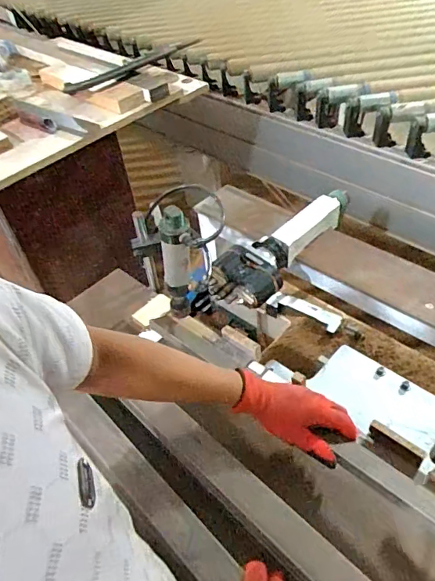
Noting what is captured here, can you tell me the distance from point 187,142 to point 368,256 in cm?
116.5

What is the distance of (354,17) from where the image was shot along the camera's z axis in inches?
91.12

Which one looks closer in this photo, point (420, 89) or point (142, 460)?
point (142, 460)

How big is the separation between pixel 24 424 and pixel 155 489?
39.5cm

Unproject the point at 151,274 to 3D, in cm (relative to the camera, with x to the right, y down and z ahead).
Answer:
(-13.9, -3.4, 95.9)

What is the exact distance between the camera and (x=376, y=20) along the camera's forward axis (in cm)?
212.2

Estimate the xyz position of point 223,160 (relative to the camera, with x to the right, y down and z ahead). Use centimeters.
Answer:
(2.4, -53.3, 187.7)

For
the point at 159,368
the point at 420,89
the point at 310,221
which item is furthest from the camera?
the point at 420,89

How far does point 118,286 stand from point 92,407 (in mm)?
362

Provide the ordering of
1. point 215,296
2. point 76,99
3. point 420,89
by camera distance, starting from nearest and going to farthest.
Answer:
point 215,296
point 76,99
point 420,89

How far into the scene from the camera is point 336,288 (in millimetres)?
1010

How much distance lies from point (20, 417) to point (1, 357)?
40 mm

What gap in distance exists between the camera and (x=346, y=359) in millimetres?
882

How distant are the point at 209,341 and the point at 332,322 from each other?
0.418 m

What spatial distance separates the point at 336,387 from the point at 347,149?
85.3 centimetres

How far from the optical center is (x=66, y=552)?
0.270 m

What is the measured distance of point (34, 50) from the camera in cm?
148.0

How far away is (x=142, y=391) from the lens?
1.899 ft

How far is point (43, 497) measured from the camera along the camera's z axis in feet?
0.869

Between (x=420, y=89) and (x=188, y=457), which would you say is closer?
(x=188, y=457)

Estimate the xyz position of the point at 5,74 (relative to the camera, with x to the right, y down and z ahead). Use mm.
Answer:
(-625, -635, 1344)

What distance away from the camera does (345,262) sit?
1.011 meters

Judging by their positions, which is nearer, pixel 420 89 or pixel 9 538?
pixel 9 538
